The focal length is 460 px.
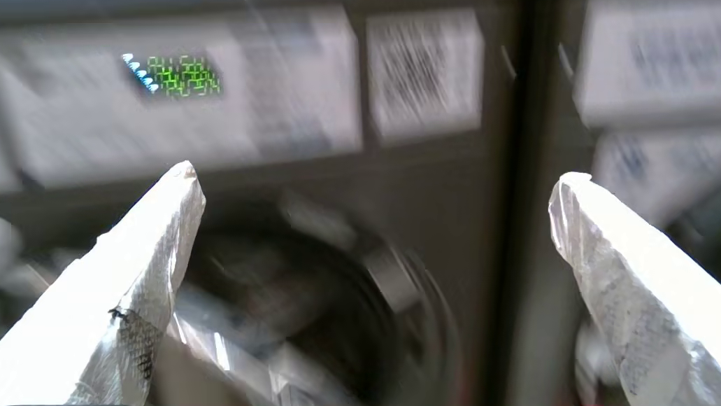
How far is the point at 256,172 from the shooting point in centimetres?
39.1

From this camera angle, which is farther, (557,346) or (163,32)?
(557,346)

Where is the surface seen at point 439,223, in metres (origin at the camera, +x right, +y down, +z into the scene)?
(0.080, 0.021, 0.471)

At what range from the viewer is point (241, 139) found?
0.37 metres

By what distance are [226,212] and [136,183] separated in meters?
0.08

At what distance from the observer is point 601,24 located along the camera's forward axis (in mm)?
405

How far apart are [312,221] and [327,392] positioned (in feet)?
0.75

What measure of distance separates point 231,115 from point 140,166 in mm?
86

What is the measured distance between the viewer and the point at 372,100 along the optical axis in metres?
0.39

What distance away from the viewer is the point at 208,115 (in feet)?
1.17

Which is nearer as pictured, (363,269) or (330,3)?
(330,3)

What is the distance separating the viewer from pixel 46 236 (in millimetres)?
370

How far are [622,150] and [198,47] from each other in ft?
1.33

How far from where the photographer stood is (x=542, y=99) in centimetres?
45.0

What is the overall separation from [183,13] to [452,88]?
230 mm

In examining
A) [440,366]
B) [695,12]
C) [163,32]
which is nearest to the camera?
[163,32]

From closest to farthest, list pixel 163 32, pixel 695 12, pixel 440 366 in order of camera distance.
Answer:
pixel 163 32, pixel 695 12, pixel 440 366

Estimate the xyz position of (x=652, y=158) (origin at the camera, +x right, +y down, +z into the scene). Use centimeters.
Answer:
(29.3, -4.5, 47.0)

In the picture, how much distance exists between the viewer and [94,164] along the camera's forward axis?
0.35 meters

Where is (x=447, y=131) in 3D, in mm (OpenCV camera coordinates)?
(80, -67, 428)

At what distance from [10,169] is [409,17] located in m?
0.34

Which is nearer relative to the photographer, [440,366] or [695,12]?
[695,12]

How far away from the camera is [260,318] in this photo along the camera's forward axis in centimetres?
46.3
